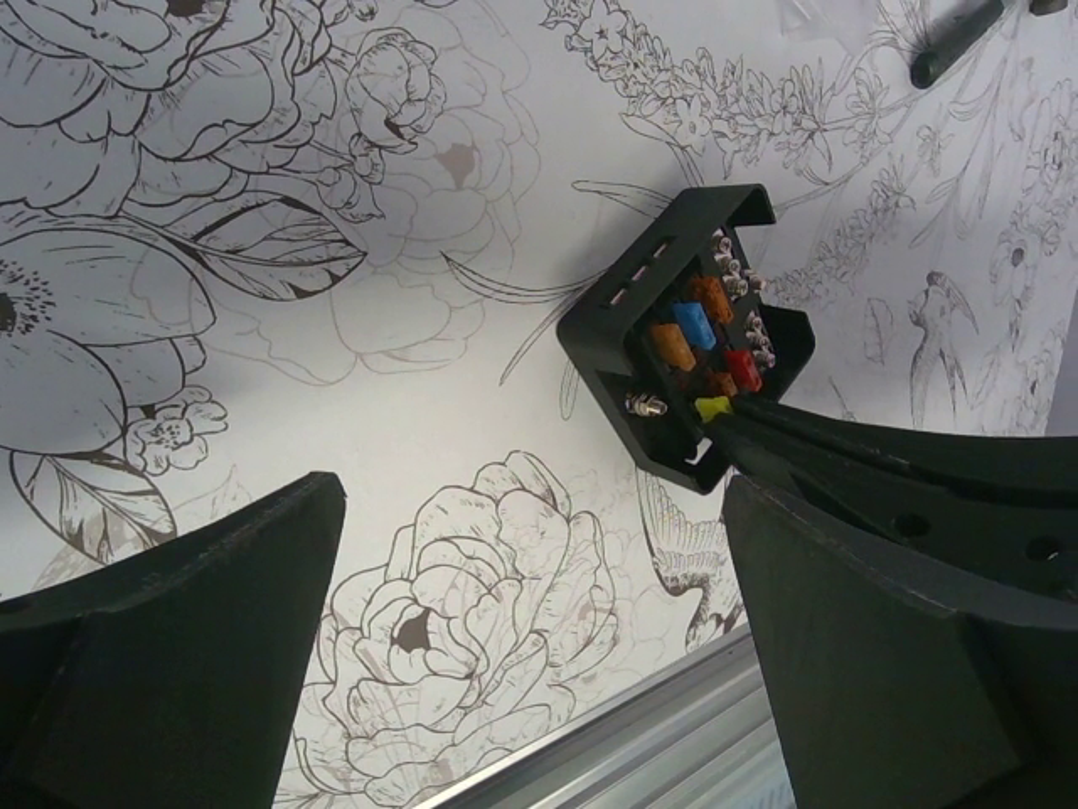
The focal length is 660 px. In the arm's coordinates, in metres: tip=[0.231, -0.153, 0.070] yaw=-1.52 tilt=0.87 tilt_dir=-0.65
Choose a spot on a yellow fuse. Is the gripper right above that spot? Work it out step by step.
Yellow fuse: at (709, 408)
Spot straight below the gripper: (385, 422)
Gap right in the image: about 0.115 m
Gap up in the image: about -0.007 m (measured parallel to the ground, though from here the point appears above the landing spot)
Image right, in the arm's axes = (cos(yaw), sin(yaw)) = (cos(-1.52), sin(-1.52)) = (0.051, -0.999)
Image up, in the arm's axes = (-sin(yaw), cos(yaw)) = (0.999, 0.051)
Move = gap right * image right + gap up * image up = 0.115 * (0.051, -0.999) + (-0.007) * (0.999, 0.051) = (-0.001, -0.115) m
Target = tip + move = (0.231, -0.153) + (-0.001, -0.115) = (0.230, -0.268) m
Length of the move = sqrt((-0.001)^2 + (-0.115)^2) = 0.115 m
Lined up (within 0.02 m)? 0.115 >= 0.02, so no
